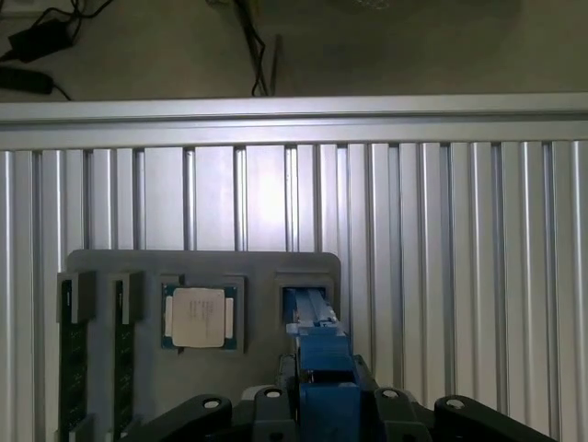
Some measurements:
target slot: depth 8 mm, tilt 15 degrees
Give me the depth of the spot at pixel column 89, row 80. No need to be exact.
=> Depth: 1131 mm.
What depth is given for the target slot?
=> The depth given for the target slot is 8 mm.
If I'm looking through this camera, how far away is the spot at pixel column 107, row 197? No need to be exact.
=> I'd estimate 279 mm.
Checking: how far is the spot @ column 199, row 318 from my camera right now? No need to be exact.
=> About 253 mm from the camera.
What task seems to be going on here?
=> Handling computer parts in a tray
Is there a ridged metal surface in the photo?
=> Yes, a silvery metal surface with long grooves fills much of the view.
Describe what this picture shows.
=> A gripper with blue parts reaches into a grey tray holding a processor and green circuit boards, on a grooved metal surface with cables on the floor beyond.
